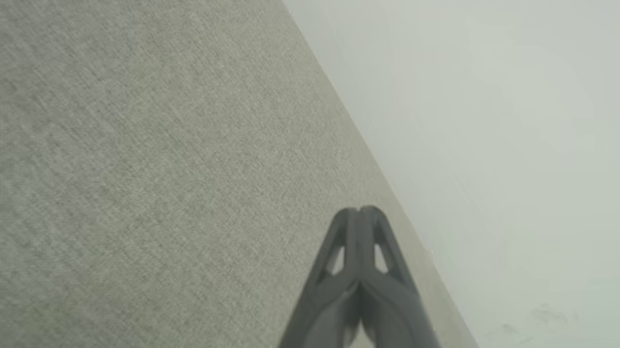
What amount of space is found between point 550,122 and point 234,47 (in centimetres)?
52.0

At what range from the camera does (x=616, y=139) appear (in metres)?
0.57

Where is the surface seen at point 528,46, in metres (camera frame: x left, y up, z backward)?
(-0.308, 0.183, -0.543)

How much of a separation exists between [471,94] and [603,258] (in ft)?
1.43

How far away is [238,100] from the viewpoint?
0.27 m

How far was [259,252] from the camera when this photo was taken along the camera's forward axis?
237 millimetres

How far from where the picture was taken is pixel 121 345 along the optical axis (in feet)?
0.54

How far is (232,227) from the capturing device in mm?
227

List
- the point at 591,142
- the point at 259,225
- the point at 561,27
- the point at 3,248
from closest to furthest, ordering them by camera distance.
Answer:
1. the point at 3,248
2. the point at 259,225
3. the point at 561,27
4. the point at 591,142

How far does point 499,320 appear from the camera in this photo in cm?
84.7

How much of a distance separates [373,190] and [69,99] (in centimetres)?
27.6

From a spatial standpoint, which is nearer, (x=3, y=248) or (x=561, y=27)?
(x=3, y=248)

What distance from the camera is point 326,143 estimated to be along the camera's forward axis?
35.1 cm

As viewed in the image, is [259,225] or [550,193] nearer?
[259,225]

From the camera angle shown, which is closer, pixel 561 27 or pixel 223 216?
pixel 223 216

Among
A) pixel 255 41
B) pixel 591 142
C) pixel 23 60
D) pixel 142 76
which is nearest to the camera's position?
pixel 23 60

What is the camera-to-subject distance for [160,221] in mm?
194

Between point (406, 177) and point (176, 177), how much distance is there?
553mm

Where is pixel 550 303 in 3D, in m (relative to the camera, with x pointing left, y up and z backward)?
(-0.509, -0.276, -0.785)

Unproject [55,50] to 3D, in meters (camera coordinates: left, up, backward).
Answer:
(0.102, 0.050, -0.182)

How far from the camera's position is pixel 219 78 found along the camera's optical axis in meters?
0.26

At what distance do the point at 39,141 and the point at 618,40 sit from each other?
0.65 m

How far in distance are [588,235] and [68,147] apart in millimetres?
798
